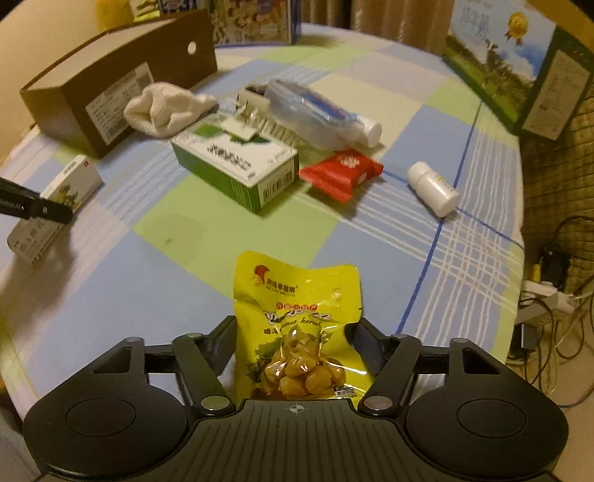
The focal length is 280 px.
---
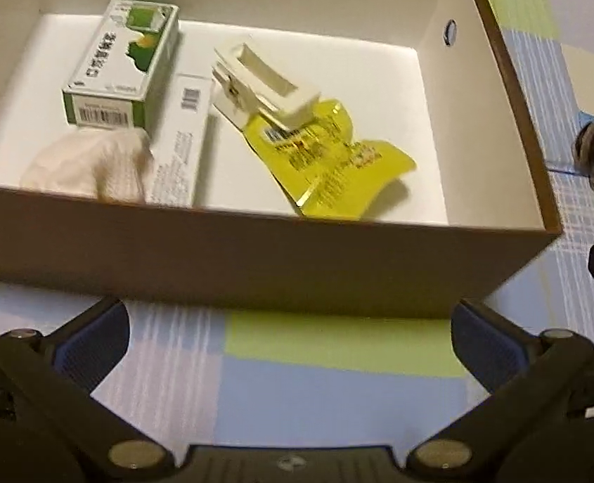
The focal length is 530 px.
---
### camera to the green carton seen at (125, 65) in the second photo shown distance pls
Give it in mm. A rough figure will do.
The green carton seen at (125, 65) in the second photo shown has a depth from the camera of 322 millimetres.

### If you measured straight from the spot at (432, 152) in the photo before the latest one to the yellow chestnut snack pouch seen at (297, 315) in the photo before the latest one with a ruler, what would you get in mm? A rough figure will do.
distance from the spot at (432, 152) in the photo before the latest one to the yellow chestnut snack pouch seen at (297, 315) in the photo before the latest one is roughly 234 millimetres

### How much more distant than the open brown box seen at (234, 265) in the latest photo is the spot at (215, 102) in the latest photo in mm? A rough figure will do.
The offset in depth of the spot at (215, 102) in the latest photo relative to the open brown box seen at (234, 265) in the latest photo is 123 millimetres.

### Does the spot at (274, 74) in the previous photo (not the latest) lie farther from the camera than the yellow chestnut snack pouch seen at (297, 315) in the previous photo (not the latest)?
yes

